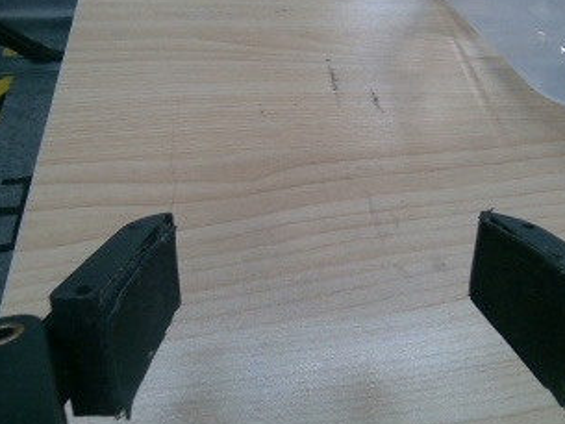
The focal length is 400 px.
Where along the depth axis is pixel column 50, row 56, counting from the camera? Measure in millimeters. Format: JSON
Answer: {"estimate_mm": 1121}
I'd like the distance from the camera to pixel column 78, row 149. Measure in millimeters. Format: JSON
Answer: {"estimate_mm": 189}
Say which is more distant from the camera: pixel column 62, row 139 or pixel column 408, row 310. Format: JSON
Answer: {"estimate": "pixel column 62, row 139"}
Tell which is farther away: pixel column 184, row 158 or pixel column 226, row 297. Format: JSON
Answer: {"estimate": "pixel column 184, row 158"}
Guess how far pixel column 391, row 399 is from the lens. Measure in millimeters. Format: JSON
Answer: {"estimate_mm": 135}
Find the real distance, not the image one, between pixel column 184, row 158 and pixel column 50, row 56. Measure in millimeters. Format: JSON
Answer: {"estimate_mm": 1182}
